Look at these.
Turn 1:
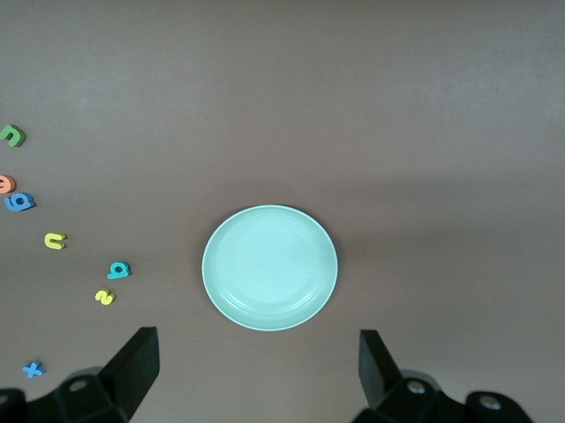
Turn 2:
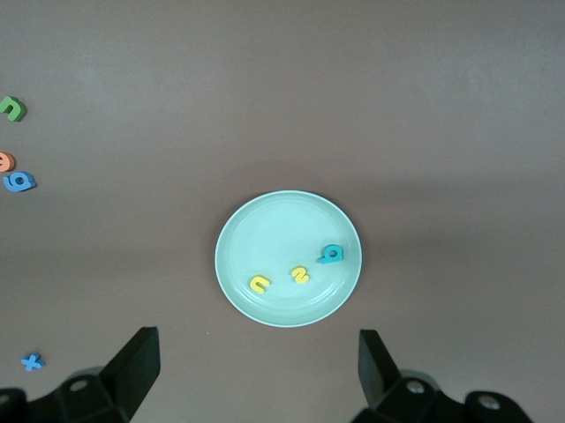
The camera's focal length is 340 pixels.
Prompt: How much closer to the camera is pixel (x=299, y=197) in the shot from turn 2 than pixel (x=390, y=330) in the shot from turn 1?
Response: 10.4 cm.

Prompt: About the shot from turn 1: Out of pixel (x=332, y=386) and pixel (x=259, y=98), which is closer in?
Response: Pixel (x=259, y=98).

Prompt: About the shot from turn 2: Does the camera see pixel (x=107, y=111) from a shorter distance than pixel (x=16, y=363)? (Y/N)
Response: Y.

